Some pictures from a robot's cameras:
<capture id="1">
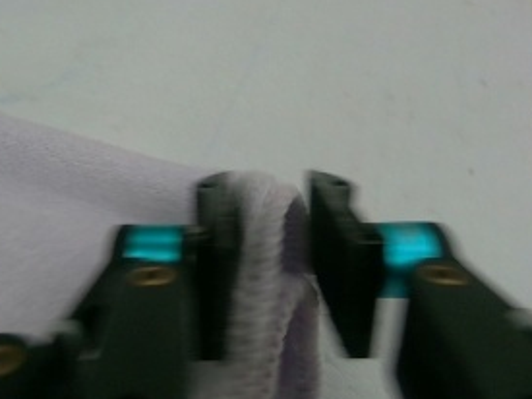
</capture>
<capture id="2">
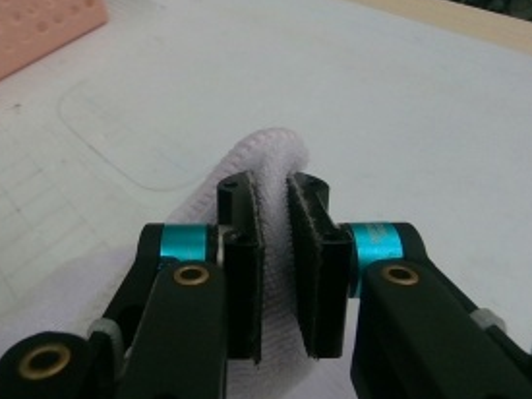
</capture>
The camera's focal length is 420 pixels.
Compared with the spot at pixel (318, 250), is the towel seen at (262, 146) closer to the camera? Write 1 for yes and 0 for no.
0
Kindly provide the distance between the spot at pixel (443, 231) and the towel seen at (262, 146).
10.7cm
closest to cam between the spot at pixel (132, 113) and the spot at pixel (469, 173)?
the spot at pixel (469, 173)
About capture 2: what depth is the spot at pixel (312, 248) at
8.4cm
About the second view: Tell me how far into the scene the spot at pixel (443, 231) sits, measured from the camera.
19.5cm
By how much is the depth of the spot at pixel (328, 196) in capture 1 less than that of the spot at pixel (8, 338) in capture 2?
7.8cm
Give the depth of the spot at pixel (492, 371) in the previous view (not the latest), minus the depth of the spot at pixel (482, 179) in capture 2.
-15.8cm
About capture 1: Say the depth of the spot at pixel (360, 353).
8.2cm
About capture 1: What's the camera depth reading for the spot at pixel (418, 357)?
6.8cm
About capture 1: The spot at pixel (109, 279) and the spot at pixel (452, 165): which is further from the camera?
the spot at pixel (452, 165)
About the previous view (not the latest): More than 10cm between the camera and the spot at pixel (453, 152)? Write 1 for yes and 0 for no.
1
